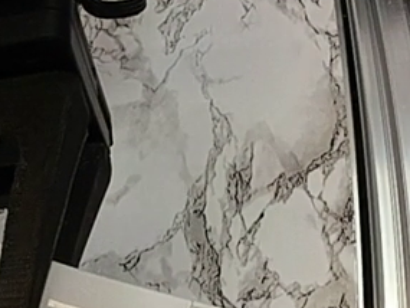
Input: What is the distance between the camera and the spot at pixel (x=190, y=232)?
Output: ~27.8 cm.
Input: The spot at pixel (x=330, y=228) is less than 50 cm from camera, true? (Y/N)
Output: Y.
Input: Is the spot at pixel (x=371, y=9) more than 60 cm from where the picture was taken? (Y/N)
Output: N.
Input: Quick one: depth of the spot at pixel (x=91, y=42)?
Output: ~35.0 cm.
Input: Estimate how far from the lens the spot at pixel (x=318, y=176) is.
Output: ~28.1 cm.
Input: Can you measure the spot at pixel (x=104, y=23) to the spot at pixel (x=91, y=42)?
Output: ~1.9 cm.
